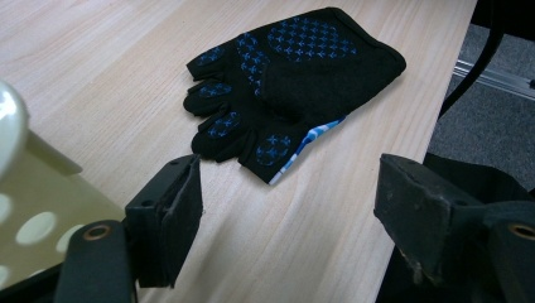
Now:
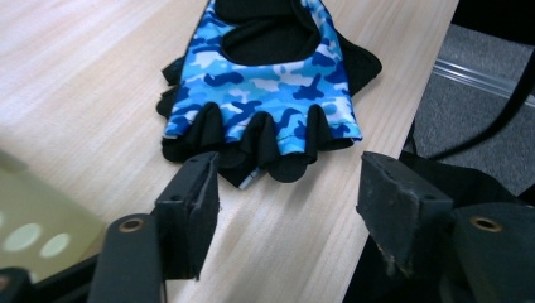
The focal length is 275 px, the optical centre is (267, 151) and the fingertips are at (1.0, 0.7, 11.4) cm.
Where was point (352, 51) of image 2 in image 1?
[377, 47]
